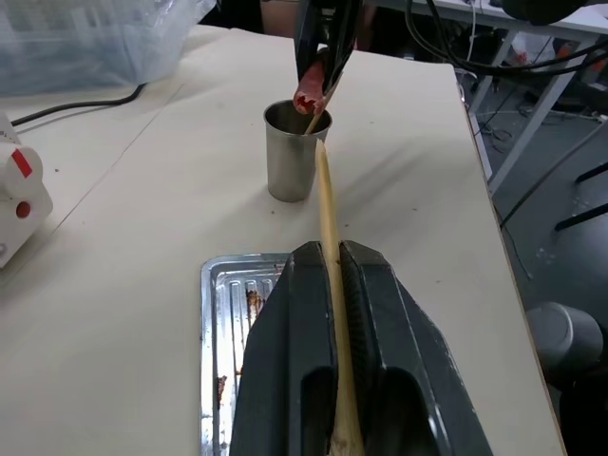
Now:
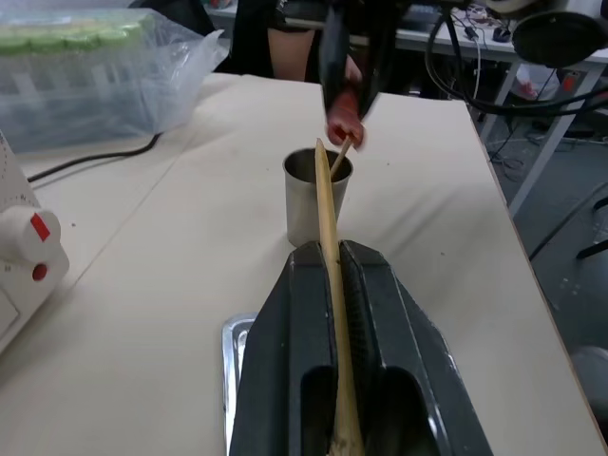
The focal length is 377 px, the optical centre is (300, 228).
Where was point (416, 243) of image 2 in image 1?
[391, 199]
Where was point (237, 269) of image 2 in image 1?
[218, 216]
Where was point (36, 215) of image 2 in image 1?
[18, 150]
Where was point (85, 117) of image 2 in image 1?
[65, 63]
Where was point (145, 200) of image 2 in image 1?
[129, 149]
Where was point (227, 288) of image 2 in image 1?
[207, 233]
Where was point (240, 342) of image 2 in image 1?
[218, 282]
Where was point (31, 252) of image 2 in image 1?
[14, 188]
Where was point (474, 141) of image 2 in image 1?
[458, 103]
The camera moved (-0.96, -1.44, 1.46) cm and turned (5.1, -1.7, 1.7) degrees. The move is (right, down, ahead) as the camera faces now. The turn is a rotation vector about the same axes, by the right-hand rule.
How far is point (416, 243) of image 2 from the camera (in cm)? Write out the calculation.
Same point in image 1: (391, 199)
Lens distortion: small
With the camera's turn undone = (391, 199) rotated by (-5.1, 1.7, -1.7) degrees = (402, 230)
Disparity in x = 402 - 416 = -14 px
Pixels from centre = 402 - 300 = 102 px
Depth = (focal length * move right - pixels from centre * move ahead) / disparity = (377 * (-0.96) - 102 * 1.46) / (-14) = (-361.92 - 148.92) / (-14) = -510.84 / (-14) = 36.5 cm
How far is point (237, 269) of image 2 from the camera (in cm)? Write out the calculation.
Same point in image 1: (218, 216)
Lens distortion: small
With the camera's turn undone = (218, 216) rotated by (-5.1, 1.7, -1.7) degrees = (230, 252)
Disparity in y = 252 - 269 = -17 px
Pixels from centre = 252 - 228 = 24 px
Depth = (focal length * move down - pixels from centre * move ahead) / disparity = (377 * (-1.44) - 24 * 1.46) / (-17) = (-542.88 - 35.04) / (-17) = -577.92 / (-17) = 34.0 cm
